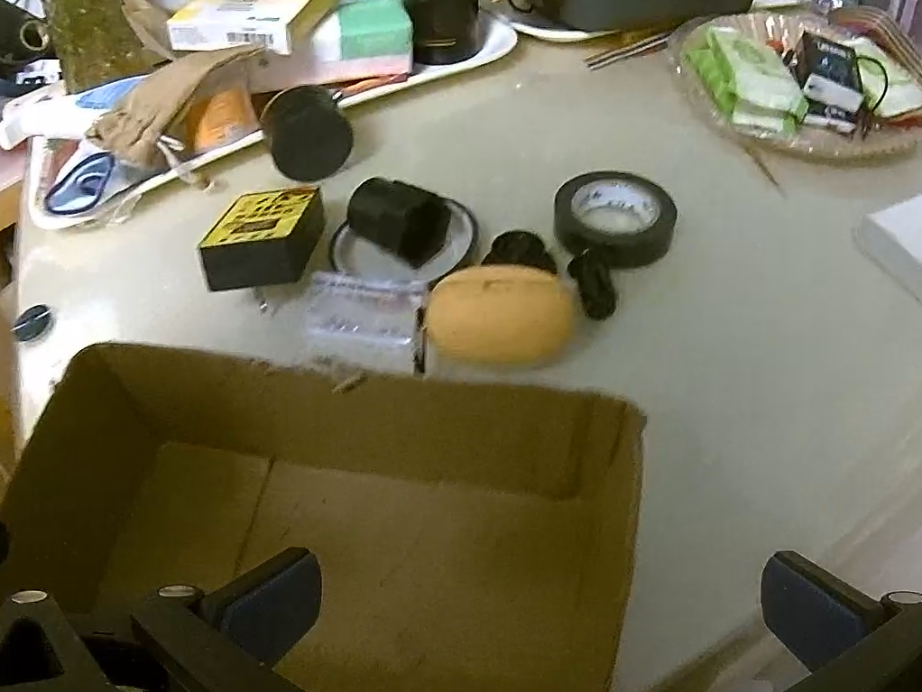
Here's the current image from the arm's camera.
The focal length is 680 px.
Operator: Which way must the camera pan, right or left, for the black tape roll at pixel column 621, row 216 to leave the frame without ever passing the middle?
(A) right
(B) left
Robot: (B) left
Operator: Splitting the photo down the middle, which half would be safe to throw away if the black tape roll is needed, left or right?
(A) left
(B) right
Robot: (A) left
